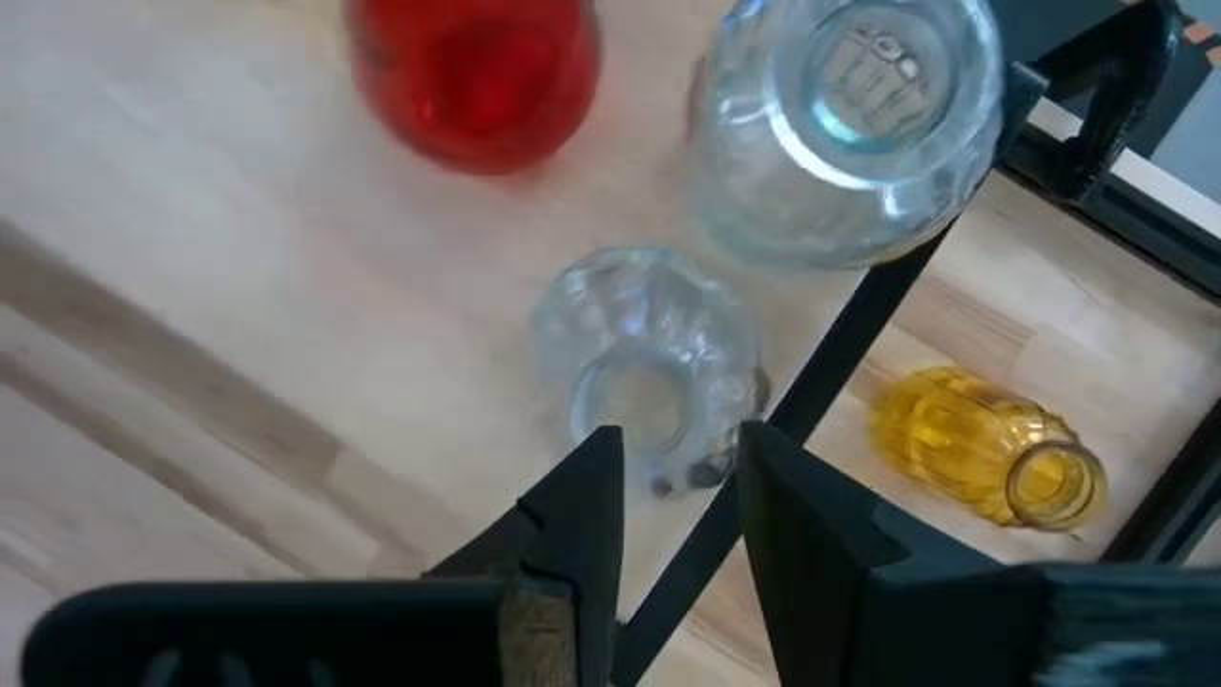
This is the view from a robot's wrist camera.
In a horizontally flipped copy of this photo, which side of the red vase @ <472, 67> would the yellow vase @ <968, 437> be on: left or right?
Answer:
Left
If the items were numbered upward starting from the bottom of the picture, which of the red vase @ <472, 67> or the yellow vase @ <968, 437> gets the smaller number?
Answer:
The yellow vase
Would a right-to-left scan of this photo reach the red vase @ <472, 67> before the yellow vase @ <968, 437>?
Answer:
No
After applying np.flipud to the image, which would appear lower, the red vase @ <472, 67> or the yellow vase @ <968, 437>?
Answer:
The red vase
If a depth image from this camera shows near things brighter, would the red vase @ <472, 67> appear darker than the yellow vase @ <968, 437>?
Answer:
No
